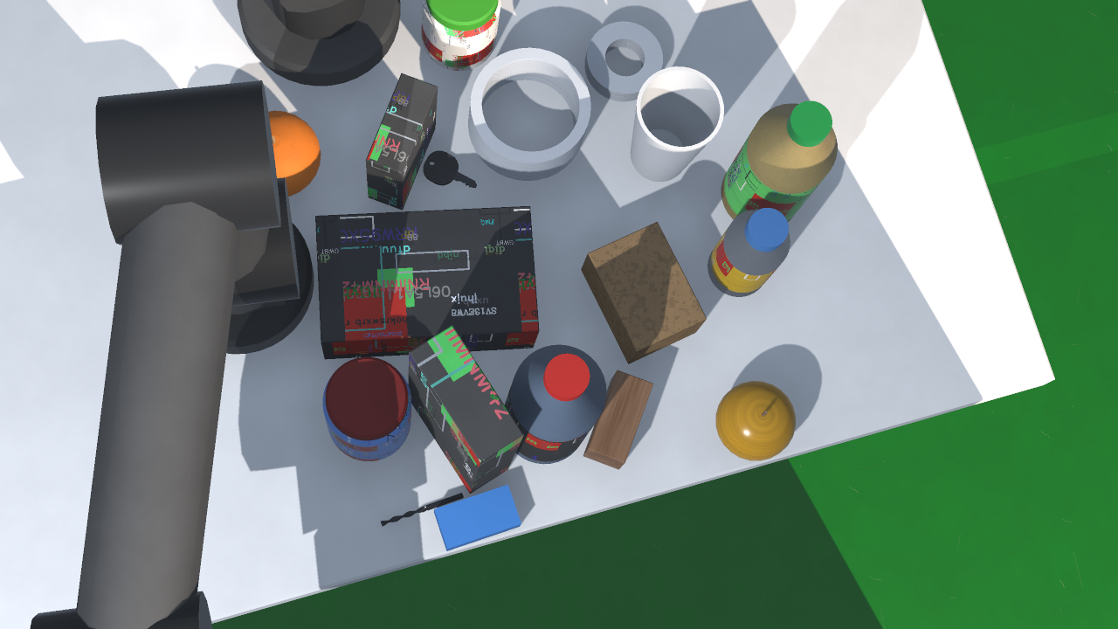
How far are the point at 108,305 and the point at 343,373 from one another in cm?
22.5

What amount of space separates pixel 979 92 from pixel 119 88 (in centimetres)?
113.0

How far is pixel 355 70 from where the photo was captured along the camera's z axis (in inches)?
53.35

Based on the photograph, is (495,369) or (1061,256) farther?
(1061,256)

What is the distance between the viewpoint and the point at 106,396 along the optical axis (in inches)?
39.16

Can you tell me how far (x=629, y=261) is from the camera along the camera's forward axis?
1309mm

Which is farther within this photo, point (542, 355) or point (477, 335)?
point (477, 335)

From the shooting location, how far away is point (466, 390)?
115.0cm

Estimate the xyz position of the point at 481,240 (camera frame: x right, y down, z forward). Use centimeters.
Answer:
(-5.8, -5.5, 129.1)

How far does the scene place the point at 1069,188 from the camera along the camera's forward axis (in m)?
2.073

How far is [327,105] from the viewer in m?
1.371

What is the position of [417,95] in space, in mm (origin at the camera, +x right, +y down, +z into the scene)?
(-105, -162, 1276)

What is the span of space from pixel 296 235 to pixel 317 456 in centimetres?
16.8

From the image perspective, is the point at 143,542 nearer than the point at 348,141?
Yes

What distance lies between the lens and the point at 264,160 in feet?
3.234

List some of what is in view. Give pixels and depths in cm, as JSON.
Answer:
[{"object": "block", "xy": [618, 420], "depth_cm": 129.5}]

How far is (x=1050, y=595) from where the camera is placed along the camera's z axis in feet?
6.438

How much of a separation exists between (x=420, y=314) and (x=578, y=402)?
0.167 m
